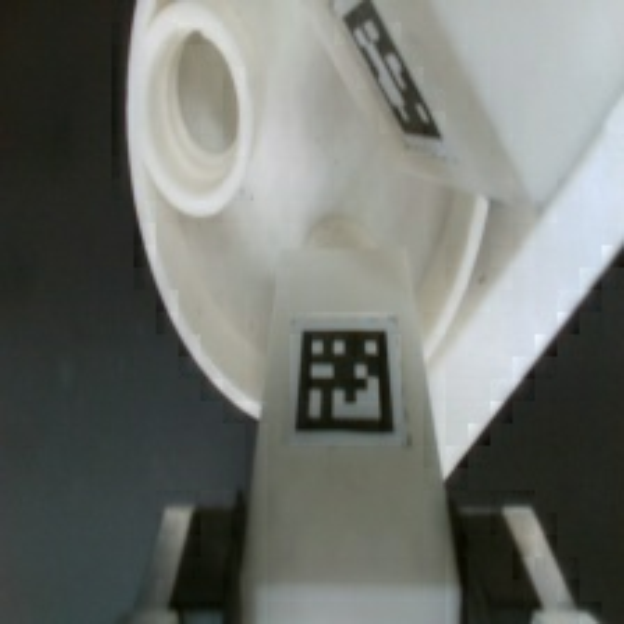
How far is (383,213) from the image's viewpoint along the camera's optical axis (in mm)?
154

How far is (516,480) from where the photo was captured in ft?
0.60

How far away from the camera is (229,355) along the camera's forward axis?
0.508 feet

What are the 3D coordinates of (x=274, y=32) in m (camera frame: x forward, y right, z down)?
(0.141, -0.013, -0.050)

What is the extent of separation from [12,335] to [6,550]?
6.3 cm

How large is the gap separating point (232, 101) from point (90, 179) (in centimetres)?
5.5

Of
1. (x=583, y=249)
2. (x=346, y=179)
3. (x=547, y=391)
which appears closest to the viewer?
(x=583, y=249)

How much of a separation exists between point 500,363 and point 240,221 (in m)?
0.09

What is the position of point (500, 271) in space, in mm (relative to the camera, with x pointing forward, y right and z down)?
(131, 55, -6)

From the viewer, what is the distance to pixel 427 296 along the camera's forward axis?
145 millimetres

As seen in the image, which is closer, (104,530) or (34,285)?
(34,285)

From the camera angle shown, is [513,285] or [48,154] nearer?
[513,285]

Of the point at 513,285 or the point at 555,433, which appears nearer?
the point at 513,285

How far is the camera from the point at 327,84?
0.14 m

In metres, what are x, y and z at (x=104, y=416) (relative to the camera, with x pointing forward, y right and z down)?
(0.179, -0.086, 0.025)

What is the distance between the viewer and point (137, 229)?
0.16 meters

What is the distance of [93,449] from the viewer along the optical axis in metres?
0.18

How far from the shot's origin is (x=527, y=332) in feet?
0.44

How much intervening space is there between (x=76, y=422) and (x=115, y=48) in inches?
3.44

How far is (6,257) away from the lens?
0.17 meters

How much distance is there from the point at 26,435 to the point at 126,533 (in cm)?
4.6

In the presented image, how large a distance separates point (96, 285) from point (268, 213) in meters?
0.07

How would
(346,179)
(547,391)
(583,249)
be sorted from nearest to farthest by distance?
1. (583,249)
2. (346,179)
3. (547,391)
